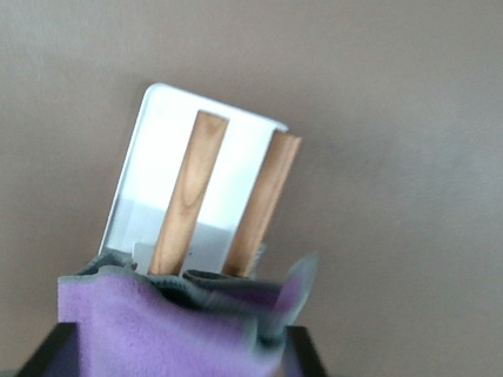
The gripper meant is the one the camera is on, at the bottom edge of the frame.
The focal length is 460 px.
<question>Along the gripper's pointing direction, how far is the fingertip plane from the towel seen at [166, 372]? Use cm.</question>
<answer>4 cm</answer>
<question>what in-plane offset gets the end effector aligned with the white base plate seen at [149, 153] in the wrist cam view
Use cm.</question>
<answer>left by 3 cm, up by 7 cm</answer>
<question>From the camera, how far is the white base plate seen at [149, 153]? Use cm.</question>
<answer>33 cm</answer>
